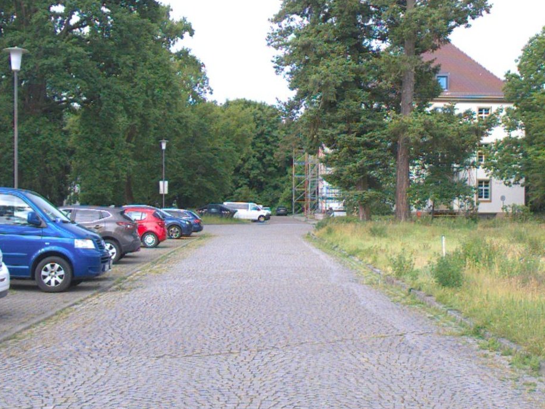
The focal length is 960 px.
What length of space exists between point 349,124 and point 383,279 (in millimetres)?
38911

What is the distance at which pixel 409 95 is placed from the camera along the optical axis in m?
59.4

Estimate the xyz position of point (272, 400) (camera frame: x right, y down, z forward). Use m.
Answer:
(0.00, 1.50, 7.69)

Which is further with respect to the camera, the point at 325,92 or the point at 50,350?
the point at 325,92

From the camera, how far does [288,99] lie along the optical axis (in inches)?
2544

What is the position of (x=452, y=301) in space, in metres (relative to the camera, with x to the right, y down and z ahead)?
(2.81, 1.44, 14.80)

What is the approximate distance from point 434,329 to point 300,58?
1884 inches

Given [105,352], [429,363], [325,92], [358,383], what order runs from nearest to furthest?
[358,383]
[429,363]
[105,352]
[325,92]

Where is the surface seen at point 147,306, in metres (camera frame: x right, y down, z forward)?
(-1.99, 1.56, 15.44)

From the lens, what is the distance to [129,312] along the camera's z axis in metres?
14.6

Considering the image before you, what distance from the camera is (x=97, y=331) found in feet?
41.1

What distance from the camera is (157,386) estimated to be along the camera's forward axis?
8.44 m

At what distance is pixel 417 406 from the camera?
7.52 metres

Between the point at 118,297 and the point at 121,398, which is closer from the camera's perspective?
the point at 121,398

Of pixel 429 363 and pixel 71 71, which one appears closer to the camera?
pixel 429 363

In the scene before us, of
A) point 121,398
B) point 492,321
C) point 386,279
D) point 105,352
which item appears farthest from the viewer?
point 386,279

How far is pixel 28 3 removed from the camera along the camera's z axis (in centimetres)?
7190

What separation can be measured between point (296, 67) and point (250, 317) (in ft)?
163

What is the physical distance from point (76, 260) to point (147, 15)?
2261 inches

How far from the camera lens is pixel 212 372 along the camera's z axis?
9049 mm

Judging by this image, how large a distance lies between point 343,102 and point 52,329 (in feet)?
155

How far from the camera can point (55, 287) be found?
1861cm

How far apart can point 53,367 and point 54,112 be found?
2477 inches
